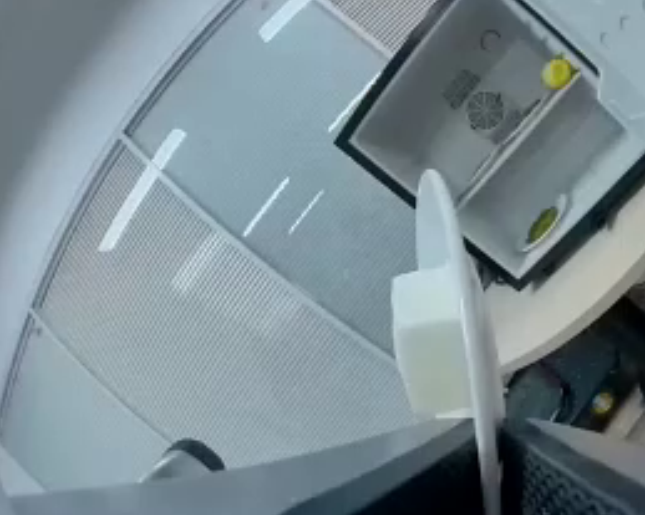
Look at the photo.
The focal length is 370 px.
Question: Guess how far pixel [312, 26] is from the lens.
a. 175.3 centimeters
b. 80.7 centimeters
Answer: a

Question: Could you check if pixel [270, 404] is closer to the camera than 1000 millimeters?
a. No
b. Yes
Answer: a

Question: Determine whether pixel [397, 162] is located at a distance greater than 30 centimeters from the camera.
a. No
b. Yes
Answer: b

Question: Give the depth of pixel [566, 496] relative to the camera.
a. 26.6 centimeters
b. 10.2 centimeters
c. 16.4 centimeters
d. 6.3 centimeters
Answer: d

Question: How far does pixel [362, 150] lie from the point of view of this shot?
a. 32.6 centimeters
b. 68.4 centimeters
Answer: b

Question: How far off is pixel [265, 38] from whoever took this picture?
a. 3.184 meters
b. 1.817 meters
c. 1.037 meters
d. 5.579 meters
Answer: b

